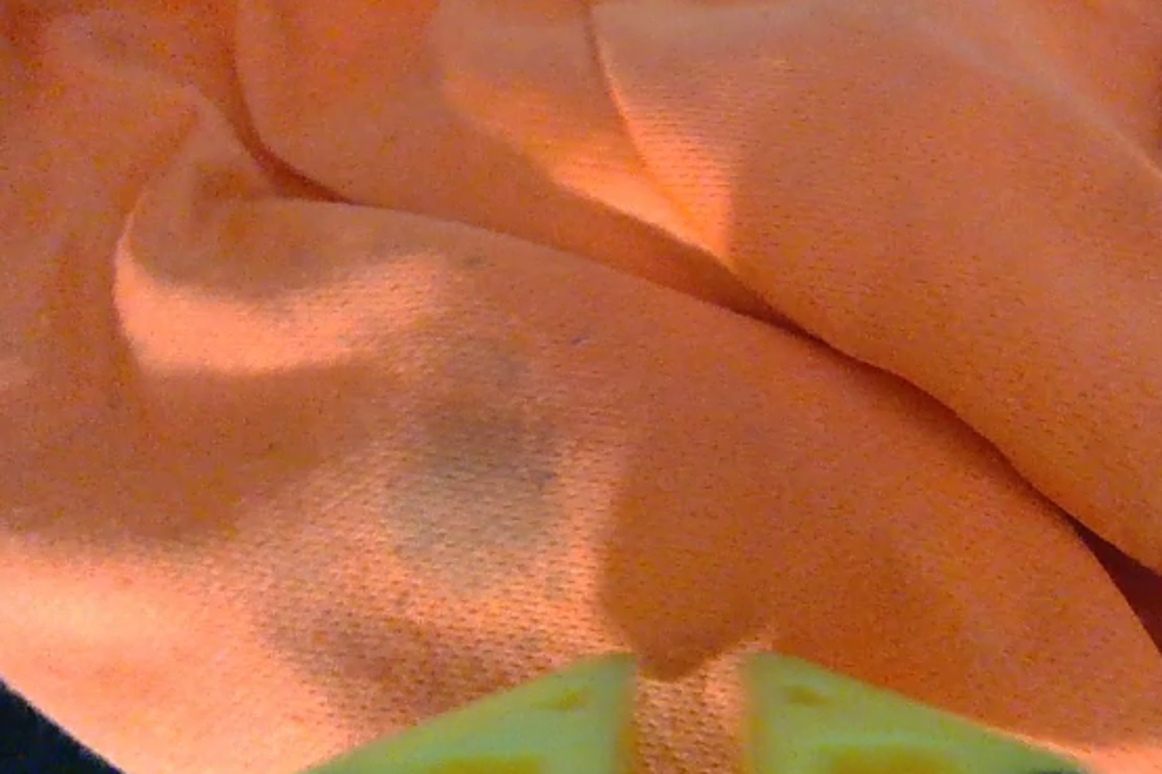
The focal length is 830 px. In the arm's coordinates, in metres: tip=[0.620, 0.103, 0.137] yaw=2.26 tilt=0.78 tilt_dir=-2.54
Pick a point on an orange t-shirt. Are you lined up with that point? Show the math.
Orange t-shirt: at (837, 202)
Where the gripper would land, going straight down: (686, 696)
Error right in the image ≈ 0.022 m
Error up in the image ≈ 0.063 m
Image right, in the arm's axes = (cos(yaw), sin(yaw)) = (cos(2.26), sin(2.26)) = (-0.636, 0.772)
Image up, in the arm's axes = (-sin(yaw), cos(yaw)) = (-0.772, -0.636)
Move = error right × image right + error up × image up = 0.022 × (-0.636, 0.772) + 0.063 × (-0.772, -0.636) = (-0.063, -0.023) m
Target = tip + move = (0.620, 0.103) + (-0.063, -0.023) = (0.557, 0.080) m
Distance to move = √((-0.063)² + (-0.023)²) = 0.067 m
Lined up (within 0.02 m)? 0.067 ≥ 0.02, so no
